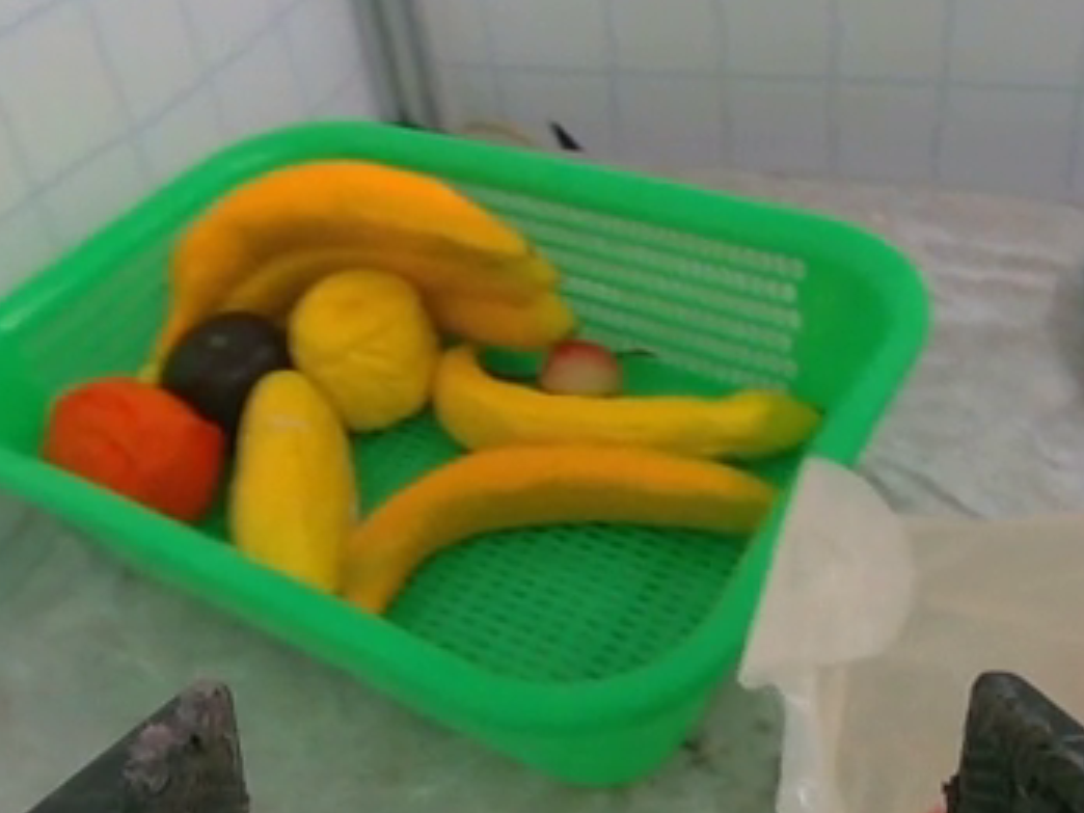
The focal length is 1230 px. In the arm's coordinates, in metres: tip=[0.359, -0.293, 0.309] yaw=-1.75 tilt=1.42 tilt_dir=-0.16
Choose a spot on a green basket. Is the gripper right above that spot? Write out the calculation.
Green basket: at (527, 702)
Spot straight below the gripper: below the picture
Error right in the picture ≈ -0.046 m
Error up in the picture ≈ 0.157 m
Picture right, in the arm's axes = (cos(yaw), sin(yaw)) = (cos(-1.75), sin(-1.75)) = (-0.178, -0.984)
Picture up, in the arm's axes = (-sin(yaw), cos(yaw)) = (0.984, -0.178)
Move = error right * picture right + error up * picture up = -0.046 * (-0.178, -0.984) + 0.157 * (0.984, -0.178) = (0.163, 0.017) m
Target = tip + move = (0.359, -0.293) + (0.163, 0.017) = (0.522, -0.276) m
Distance to move = sqrt(0.163^2 + 0.017^2) = 0.164 m
Lined up (within 0.02 m)? 0.164 >= 0.02, so no
